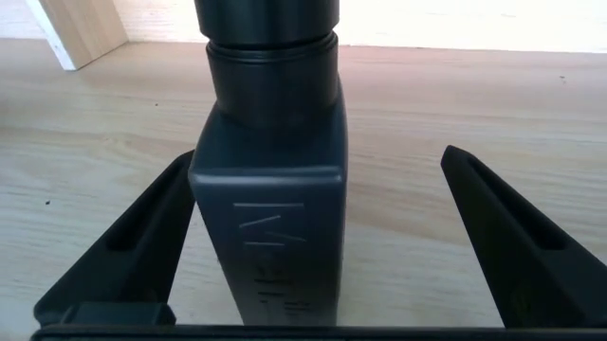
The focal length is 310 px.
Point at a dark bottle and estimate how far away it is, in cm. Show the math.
Pixel: (268, 170)
Endpoints: (192, 162), (346, 162)
Size in pixels = 346 − 192 = 154 px
Real size ≈ 3.6 cm
Distance from the camera = focal length × real size / size in pixels = 310 × 3.6 / 154 = 7.2 cm
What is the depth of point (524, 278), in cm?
7.7
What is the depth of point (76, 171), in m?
0.244
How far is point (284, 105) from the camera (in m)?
0.077
